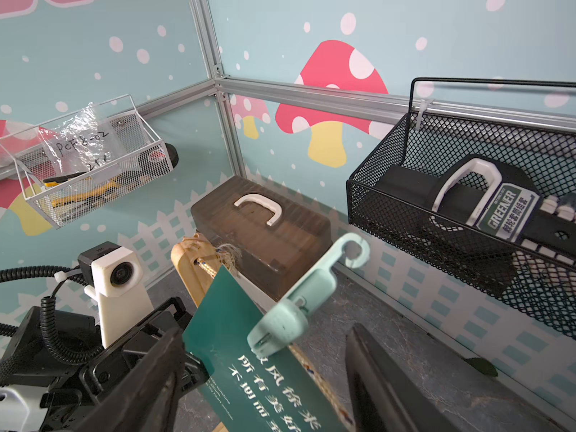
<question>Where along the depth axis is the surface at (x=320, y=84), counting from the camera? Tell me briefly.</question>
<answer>0.481 metres, roughly.</answer>
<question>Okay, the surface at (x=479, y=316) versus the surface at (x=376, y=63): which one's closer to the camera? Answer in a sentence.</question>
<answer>Pretty sure it's the surface at (x=376, y=63).</answer>
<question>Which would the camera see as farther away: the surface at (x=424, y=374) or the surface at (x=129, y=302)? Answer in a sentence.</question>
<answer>The surface at (x=424, y=374) is further away.</answer>
